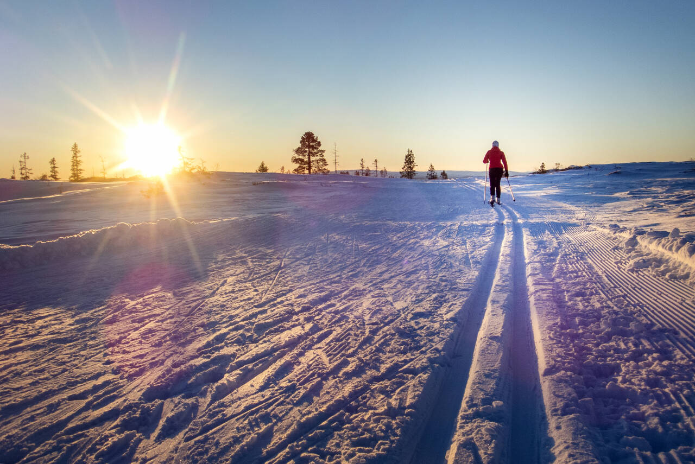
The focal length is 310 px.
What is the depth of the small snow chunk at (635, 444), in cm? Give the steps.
Opposite edges: (620, 440), (652, 448)
True size ≈ 17.4 cm
Size in the image = √((652 - 620)² + (448 - 440)²) = 33 px
Distance = focal length × true size / size in the image = 310 × 17.4 / 33 = 163.5 cm
